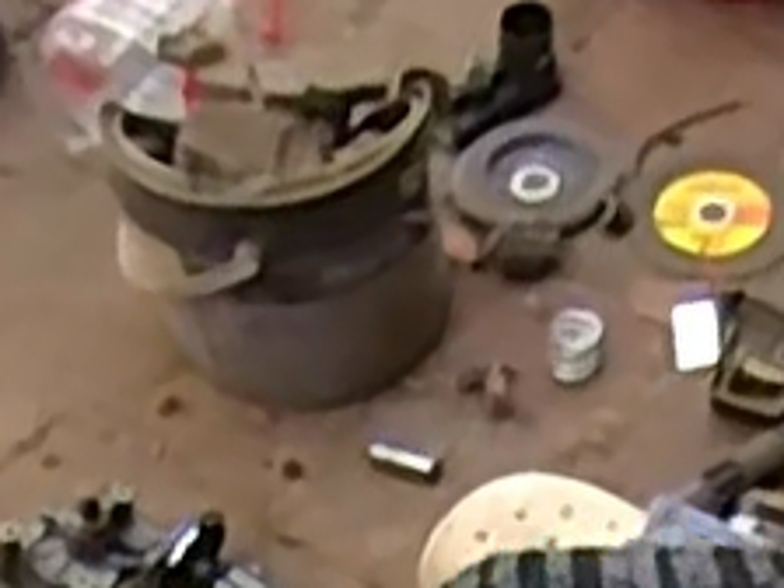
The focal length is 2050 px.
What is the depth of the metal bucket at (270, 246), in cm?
105.8
